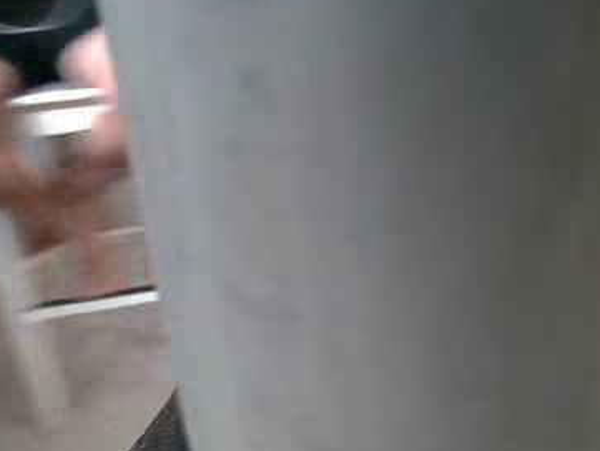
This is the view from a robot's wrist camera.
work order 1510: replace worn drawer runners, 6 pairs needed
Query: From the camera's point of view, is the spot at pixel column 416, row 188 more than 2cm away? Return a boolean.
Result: true
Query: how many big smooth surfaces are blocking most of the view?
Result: one
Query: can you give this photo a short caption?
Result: blurry view past a big grey surface
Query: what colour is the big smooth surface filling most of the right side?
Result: grey
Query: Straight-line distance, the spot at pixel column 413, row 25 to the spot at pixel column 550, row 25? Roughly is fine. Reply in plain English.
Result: Straight line: 1cm.
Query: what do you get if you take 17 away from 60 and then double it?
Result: you get 86, since 60 minus 17 is 43 and twice that is 86.
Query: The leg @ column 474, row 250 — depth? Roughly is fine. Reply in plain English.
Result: Around 5cm.
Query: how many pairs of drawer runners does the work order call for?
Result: 6 pairs
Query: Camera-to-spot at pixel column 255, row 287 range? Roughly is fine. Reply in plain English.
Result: About 5cm from the camera.
